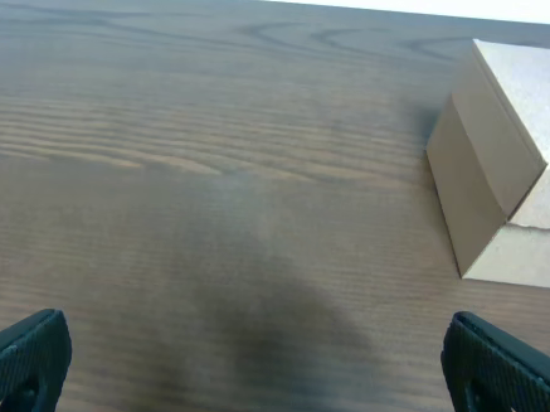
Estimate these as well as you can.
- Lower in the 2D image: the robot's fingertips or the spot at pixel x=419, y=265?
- the robot's fingertips
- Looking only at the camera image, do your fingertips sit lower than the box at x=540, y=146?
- yes
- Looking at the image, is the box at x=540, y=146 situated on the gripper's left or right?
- right
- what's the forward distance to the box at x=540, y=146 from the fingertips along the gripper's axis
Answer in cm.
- 11.9 cm
